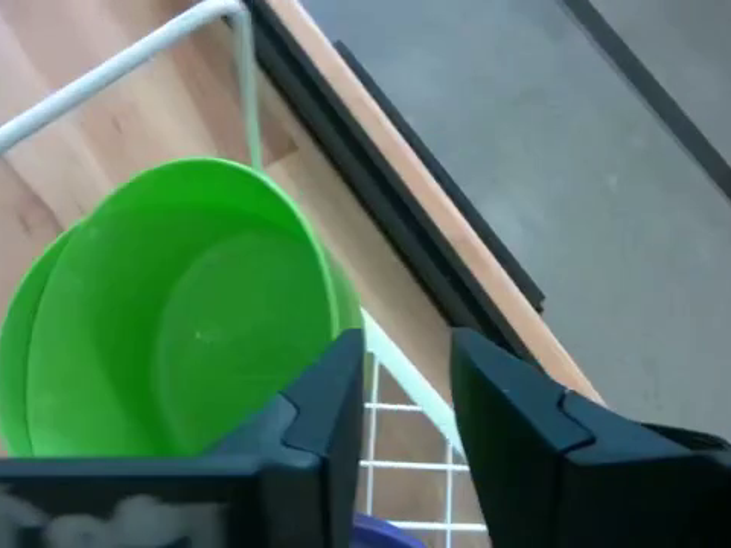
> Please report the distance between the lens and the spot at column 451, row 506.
I'd say 22.0 centimetres.
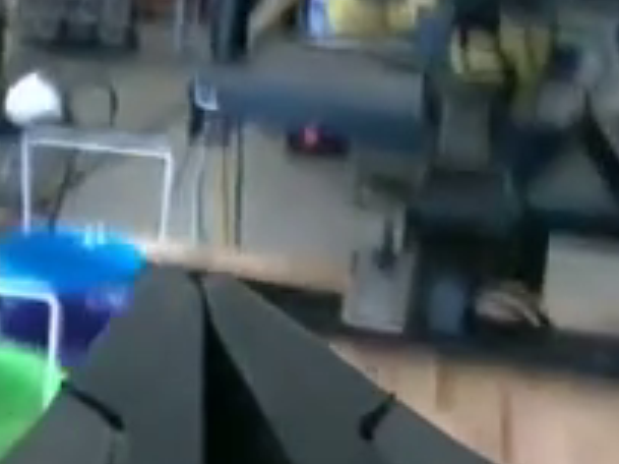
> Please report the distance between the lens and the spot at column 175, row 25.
I'd say 460.6 centimetres.
